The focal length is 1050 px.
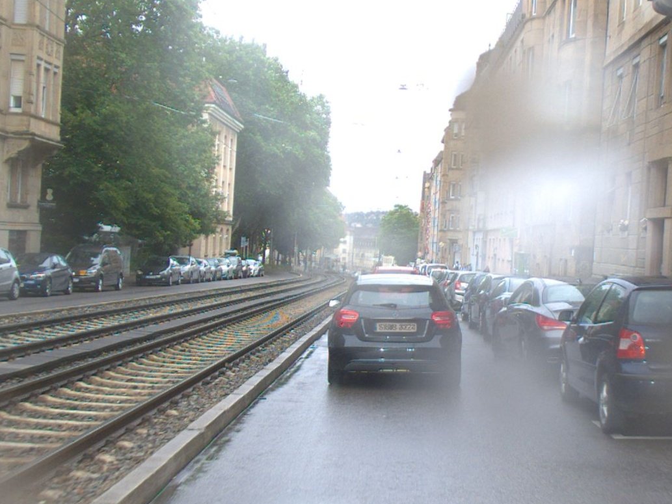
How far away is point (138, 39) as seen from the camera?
60.2 m

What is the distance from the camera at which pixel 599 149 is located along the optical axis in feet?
112

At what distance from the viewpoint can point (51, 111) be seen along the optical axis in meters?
47.2

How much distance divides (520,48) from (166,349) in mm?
47130

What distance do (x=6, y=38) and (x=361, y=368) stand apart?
35.2m

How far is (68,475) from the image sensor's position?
745cm

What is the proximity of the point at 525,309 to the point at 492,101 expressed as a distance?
64.5 meters

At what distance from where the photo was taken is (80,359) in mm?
15290

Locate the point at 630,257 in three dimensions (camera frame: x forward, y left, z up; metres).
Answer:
(29.45, -8.40, -0.14)

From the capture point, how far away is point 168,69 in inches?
2206

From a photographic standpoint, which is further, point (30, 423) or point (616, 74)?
point (616, 74)

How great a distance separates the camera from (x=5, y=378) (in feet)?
40.8

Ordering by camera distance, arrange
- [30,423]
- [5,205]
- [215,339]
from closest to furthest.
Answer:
[30,423]
[215,339]
[5,205]

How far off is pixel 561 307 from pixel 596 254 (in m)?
20.6

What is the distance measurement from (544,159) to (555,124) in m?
3.16

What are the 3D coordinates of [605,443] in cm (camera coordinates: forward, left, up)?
(938, -246, -167)

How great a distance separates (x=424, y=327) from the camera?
13084 mm

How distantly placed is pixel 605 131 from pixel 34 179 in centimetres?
2661

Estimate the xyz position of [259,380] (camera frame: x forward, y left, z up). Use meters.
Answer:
(12.99, 0.93, -1.50)

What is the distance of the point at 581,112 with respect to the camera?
38905 millimetres

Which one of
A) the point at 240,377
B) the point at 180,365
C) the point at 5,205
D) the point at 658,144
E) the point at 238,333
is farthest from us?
the point at 5,205

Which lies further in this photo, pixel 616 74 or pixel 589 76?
pixel 589 76

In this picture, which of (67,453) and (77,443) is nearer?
(67,453)
